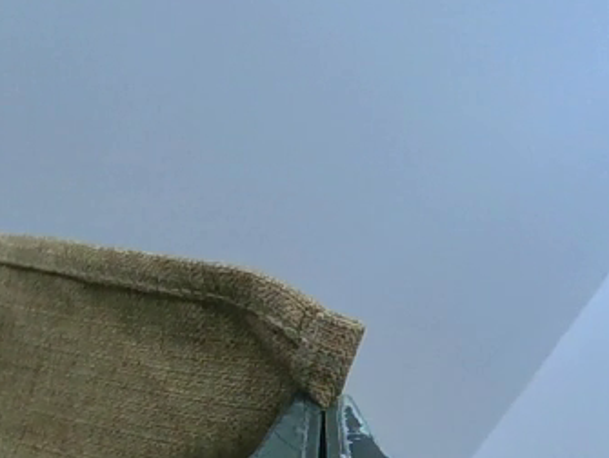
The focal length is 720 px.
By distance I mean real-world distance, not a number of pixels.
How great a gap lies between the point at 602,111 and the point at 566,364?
28.4 cm

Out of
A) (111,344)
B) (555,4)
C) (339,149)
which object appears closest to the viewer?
(111,344)

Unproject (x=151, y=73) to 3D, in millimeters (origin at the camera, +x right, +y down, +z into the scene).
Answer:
(-158, -158, 771)

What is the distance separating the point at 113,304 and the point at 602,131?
25.82 inches

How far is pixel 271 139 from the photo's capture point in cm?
78.1

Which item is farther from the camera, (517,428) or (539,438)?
(517,428)

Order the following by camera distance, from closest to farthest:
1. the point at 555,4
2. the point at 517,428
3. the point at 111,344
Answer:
the point at 111,344 → the point at 555,4 → the point at 517,428

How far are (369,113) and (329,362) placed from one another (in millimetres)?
631

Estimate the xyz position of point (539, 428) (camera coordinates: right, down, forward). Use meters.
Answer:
(0.270, 0.228, 0.793)

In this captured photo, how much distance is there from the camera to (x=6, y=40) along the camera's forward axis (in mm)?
782

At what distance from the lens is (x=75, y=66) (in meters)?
0.781

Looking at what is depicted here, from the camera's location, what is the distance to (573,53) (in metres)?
0.703

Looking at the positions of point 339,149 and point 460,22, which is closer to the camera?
point 460,22

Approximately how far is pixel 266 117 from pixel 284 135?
2.7 cm

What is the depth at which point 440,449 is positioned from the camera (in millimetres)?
914

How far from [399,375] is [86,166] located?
17.50 inches

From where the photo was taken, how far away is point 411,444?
0.918 m

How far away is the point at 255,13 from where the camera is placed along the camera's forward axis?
731 millimetres

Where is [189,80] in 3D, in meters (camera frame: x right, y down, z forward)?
(-0.118, -0.151, 0.769)

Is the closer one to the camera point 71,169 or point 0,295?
point 0,295

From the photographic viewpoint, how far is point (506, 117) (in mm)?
736

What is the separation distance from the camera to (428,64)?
0.726 m

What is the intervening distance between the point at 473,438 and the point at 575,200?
339 millimetres
